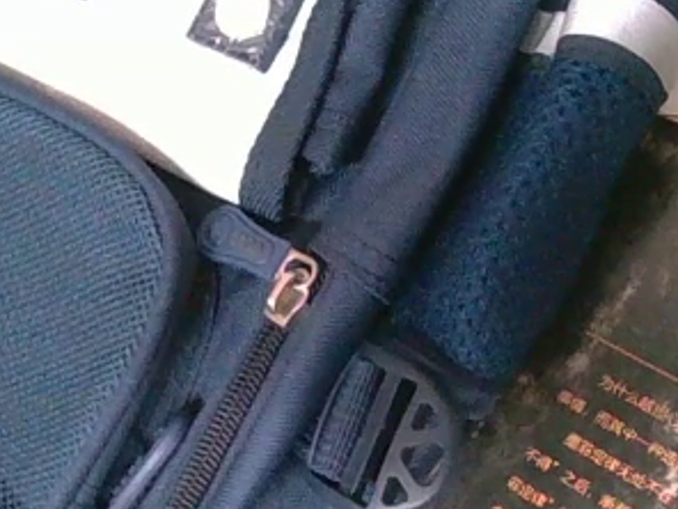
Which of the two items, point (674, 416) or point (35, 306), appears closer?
point (674, 416)

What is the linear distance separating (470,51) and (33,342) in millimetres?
122

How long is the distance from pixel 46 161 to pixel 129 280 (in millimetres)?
42

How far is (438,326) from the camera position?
182 millimetres

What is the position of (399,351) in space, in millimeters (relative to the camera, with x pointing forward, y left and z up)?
(186, -13, -20)

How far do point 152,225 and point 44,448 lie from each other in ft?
0.185

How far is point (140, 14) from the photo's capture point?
230 millimetres

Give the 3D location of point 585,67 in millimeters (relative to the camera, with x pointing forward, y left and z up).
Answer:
(177, -49, 37)

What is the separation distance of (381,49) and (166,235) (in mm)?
64

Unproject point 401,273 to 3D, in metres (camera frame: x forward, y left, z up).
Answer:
(0.188, -0.013, -0.004)

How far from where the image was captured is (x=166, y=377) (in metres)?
0.205

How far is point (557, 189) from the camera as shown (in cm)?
17.8

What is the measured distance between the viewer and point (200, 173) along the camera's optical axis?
0.212 meters

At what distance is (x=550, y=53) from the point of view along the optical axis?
18.4 cm

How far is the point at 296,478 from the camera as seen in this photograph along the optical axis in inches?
7.49

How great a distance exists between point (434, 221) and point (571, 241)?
2.9 cm

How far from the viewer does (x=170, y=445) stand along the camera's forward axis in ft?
0.648

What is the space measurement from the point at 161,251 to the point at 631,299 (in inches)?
4.15

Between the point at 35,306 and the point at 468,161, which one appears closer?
the point at 468,161

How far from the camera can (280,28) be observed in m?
0.210

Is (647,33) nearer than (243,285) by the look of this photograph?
Yes
